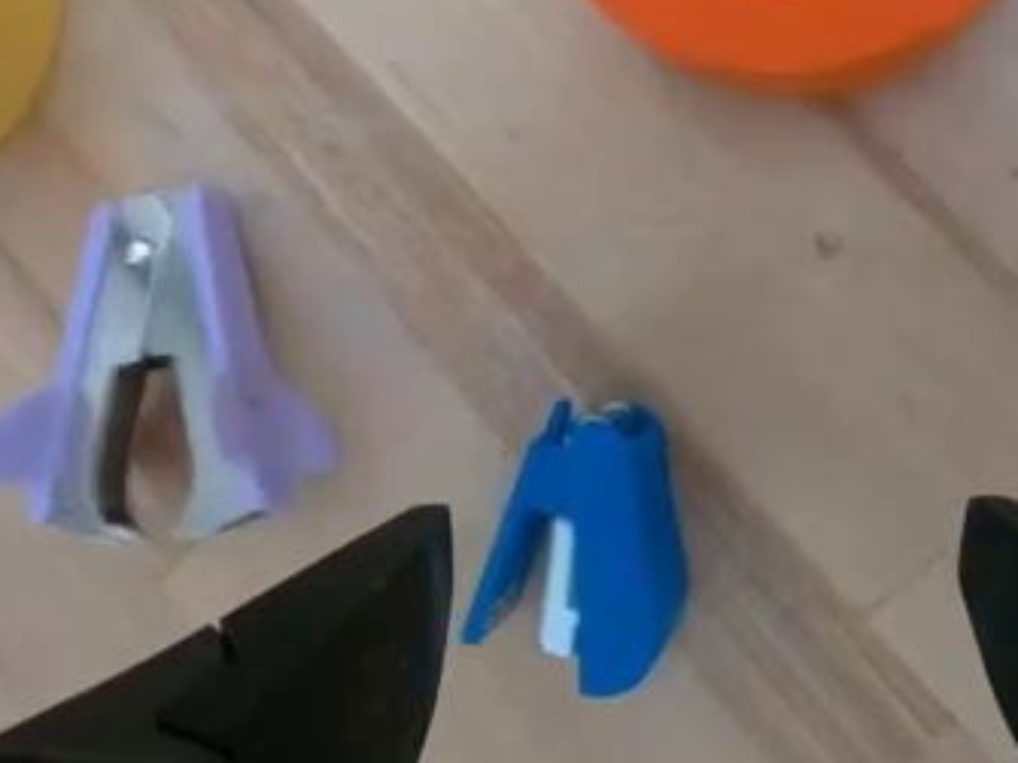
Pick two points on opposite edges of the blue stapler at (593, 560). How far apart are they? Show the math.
Actual size ≈ 3.6 cm
Edges: (559, 656), (646, 413)
Size in pixels = √((646 − 559)² + (656 − 413)²) = 258 px
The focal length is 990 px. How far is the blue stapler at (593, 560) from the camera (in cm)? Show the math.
Distance = focal length × actual size ÷ size in pixels = 990 × 3.6 ÷ 258 = 13.8 cm
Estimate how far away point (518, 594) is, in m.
0.150
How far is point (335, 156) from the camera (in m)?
0.151
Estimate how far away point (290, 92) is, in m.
0.152
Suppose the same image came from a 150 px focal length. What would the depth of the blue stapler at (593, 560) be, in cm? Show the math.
Distance = focal length × actual size ÷ size in pixels = 150 × 3.6 ÷ 258 = 2.1 cm
